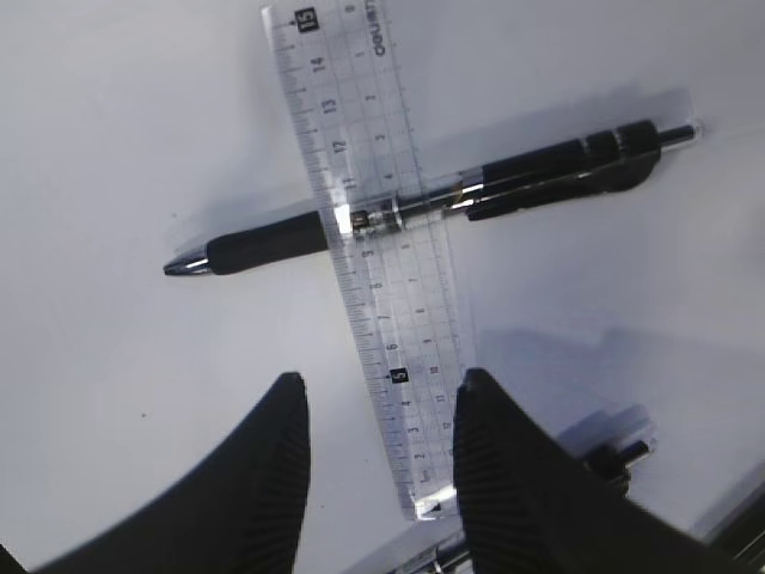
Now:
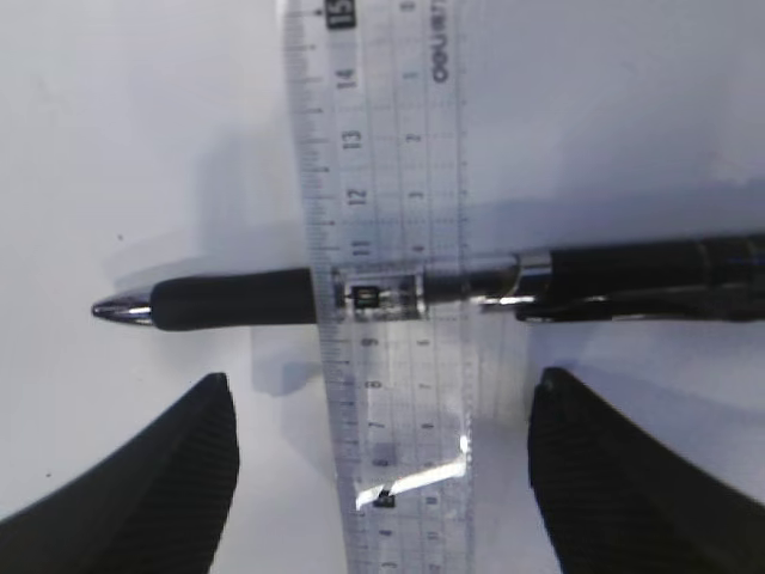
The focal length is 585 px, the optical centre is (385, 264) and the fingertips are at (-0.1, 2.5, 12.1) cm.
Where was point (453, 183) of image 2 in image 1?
[403, 124]
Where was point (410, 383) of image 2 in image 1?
[401, 280]
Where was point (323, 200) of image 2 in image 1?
[317, 152]
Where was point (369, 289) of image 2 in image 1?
[361, 213]
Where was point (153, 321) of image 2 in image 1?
[210, 268]
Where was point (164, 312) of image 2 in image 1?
[217, 258]
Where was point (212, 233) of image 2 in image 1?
[238, 198]
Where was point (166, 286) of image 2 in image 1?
[216, 241]
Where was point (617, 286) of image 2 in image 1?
[529, 181]
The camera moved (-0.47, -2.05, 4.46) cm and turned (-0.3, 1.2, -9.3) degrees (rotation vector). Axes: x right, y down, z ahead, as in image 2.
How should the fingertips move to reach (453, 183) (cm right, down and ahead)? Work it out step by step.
Same point in image 1: (403, 124)
Lens distortion: small
Corrected for the turn = (403, 124) rotated by (0.3, -1.2, 9.3) degrees = (413, 125)
Disparity in y = 125 - 183 = -58 px
Pixels from centre = 125 - 264 = -139 px
Depth = (focal length * move down - pixels from centre * move ahead) / disparity = (585 * (-2.05) - (-139) * 4.46) / (-58) = (-1199.25 - (-619.94)) / (-58) = -579.31 / (-58) = 10.0 cm
Right of the camera = (x - centre x) * depth / focal length = (453 - 385) * 10.0 / 585 = 1.2 cm
Down from the camera = (y - centre y) * depth / focal length = (183 - 264) * 10.0 / 585 = -1.4 cm
Offset = (right, down, depth) - fingertips = (1.2, -1.4, 10.0) - (-0.1, 2.5, 12.1) = (1.3, -3.9, -2.1) cm
Is that point where the fingertips would close? no
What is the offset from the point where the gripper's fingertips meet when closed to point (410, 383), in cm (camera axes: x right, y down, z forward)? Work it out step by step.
Same point in image 1: (401, 280)
Lens distortion: small
Corrected for the turn = (401, 280) rotated by (0.3, -1.2, 9.3) degrees = (386, 278)
Disparity in y = 278 - 383 = -105 px
Pixels from centre = 278 - 264 = 14 px
Depth = (focal length * move down - pixels from centre * move ahead) / disparity = (585 * (-2.05) - 14 * 4.46) / (-105) = (-1199.25 - 62.44) / (-105) = -1261.69 / (-105) = 12.0 cm
Right of the camera = (x - centre x) * depth / focal length = (410 - 385) * 12.0 / 585 = 0.5 cm
Down from the camera = (y - centre y) * depth / focal length = (383 - 264) * 12.0 / 585 = 2.4 cm
Offset = (right, down, depth) - fingertips = (0.5, 2.4, 12.0) - (-0.1, 2.5, 12.1) = (0.6, -0.1, -0.1) cm
Is that point where the fingertips would close? yes
